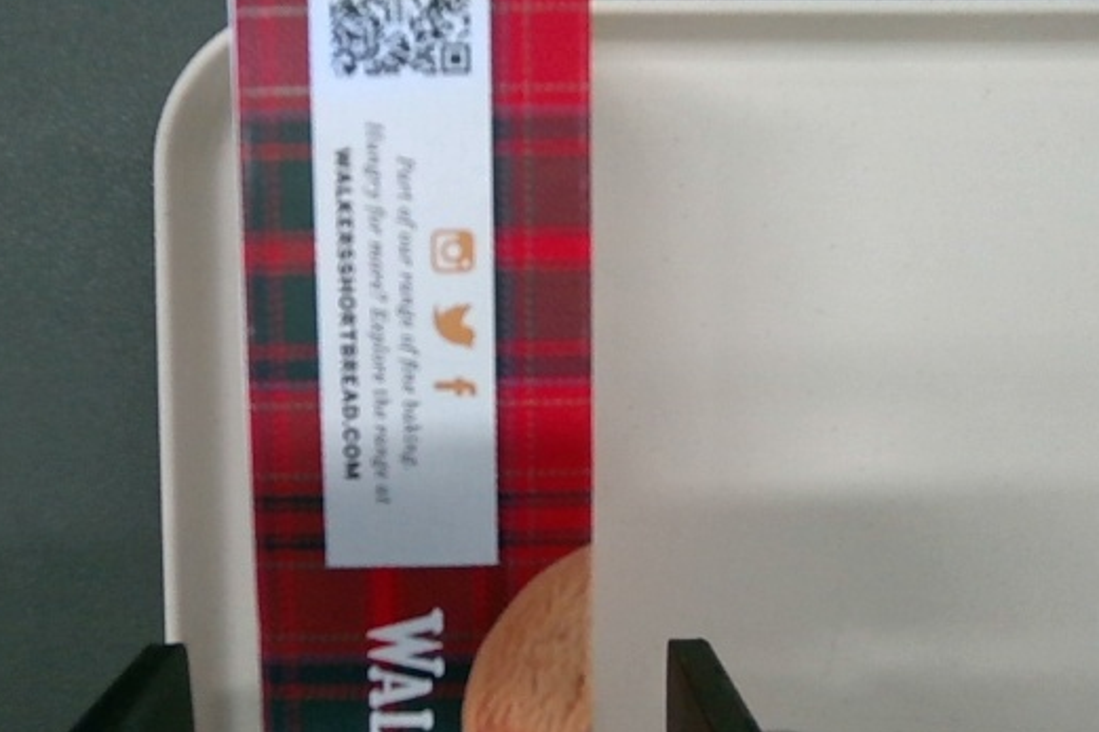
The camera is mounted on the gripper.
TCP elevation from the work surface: 2.0 cm.
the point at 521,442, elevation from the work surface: 6.8 cm.
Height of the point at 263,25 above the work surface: 7.1 cm.
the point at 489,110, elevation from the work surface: 7.0 cm.
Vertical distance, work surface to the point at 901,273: 0.0 cm.
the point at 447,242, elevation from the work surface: 6.9 cm.
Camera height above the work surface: 18.2 cm.
